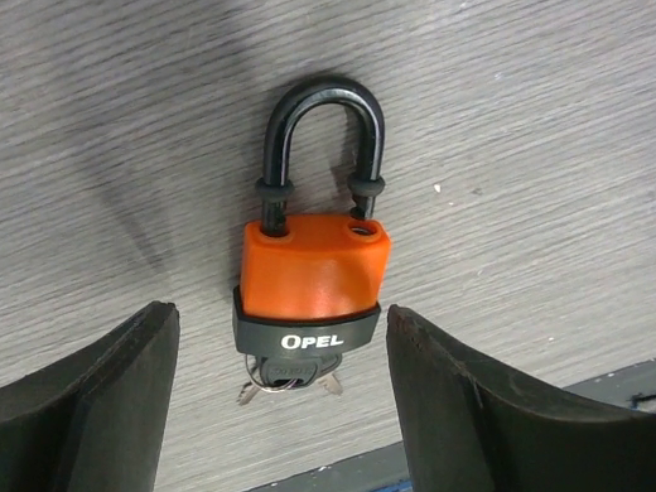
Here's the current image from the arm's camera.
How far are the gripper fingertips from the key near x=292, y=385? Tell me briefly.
The gap between the jaw tips and the key near x=292, y=385 is about 1.6 inches.
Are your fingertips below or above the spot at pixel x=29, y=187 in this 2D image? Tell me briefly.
The fingertips appear below the spot at pixel x=29, y=187 in the 2D image.
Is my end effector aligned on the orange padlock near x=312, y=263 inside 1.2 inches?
Yes.
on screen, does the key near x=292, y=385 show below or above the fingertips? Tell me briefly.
In the photo, the key near x=292, y=385 is below the fingertips.
